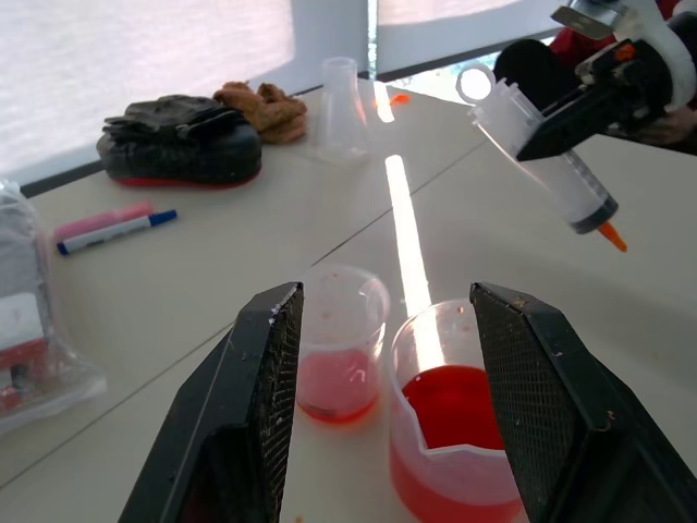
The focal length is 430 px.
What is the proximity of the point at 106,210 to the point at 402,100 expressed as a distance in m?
0.587

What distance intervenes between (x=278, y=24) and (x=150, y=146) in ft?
2.022

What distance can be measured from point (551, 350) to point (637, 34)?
28.8 cm

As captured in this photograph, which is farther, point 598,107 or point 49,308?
point 49,308

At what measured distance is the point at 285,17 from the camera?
1.012 meters

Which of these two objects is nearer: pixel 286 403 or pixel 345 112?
pixel 286 403

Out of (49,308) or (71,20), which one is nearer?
(49,308)

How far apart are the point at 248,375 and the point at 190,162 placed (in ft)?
1.770

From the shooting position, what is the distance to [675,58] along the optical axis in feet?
0.832

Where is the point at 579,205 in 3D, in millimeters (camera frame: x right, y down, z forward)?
(165, -41, 306)

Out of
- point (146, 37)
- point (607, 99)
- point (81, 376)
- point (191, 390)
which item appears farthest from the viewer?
point (146, 37)

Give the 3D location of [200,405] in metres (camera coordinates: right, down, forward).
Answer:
(-0.021, 0.021, 0.062)

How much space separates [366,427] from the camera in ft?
1.020

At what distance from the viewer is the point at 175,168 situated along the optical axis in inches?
21.78

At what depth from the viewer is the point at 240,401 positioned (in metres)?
0.061

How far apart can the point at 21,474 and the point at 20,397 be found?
5.4cm

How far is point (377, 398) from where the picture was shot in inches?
12.73

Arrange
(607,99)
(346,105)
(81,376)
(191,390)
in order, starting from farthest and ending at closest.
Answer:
(346,105)
(81,376)
(607,99)
(191,390)

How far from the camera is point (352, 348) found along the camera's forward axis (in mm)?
272

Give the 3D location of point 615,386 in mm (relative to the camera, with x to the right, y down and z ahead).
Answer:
(40, 18, 63)

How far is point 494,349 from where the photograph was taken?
0.294 ft

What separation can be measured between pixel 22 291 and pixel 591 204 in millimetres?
461

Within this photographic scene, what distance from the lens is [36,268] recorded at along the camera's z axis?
39.3cm
